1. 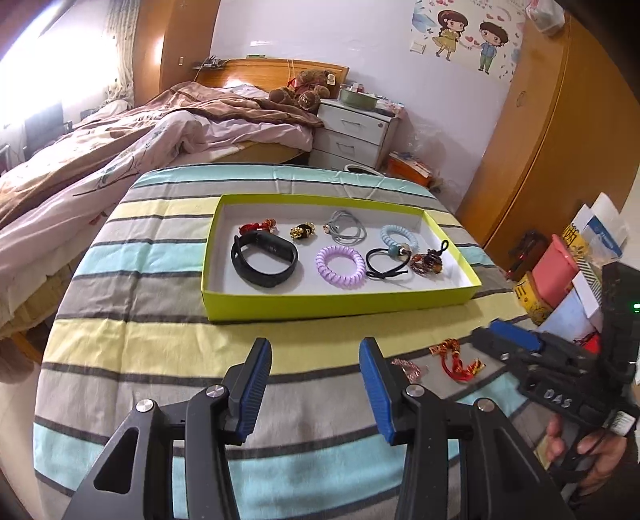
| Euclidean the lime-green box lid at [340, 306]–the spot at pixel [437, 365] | 10 cm |
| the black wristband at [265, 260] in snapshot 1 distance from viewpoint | 24 cm |
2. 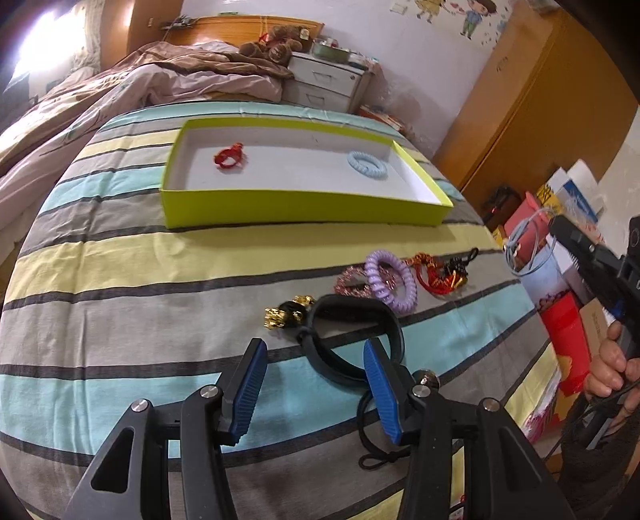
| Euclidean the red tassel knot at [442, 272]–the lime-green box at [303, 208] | 13 cm |
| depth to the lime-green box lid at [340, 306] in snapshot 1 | 20 cm |
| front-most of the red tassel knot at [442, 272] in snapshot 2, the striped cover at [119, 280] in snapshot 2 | The striped cover |
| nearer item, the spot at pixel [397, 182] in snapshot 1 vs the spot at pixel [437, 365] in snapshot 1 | The spot at pixel [437, 365] in snapshot 1 |
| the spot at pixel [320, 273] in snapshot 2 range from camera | 17 cm |
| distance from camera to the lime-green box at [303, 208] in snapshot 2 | 18 cm |
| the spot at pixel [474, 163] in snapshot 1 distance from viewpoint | 127 cm |
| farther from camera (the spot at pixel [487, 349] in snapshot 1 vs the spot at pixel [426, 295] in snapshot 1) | The spot at pixel [426, 295] in snapshot 1 |
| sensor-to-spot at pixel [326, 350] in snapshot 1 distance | 19 cm |
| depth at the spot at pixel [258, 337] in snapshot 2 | 13 cm |
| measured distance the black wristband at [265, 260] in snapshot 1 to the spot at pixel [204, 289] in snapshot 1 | 8 cm |
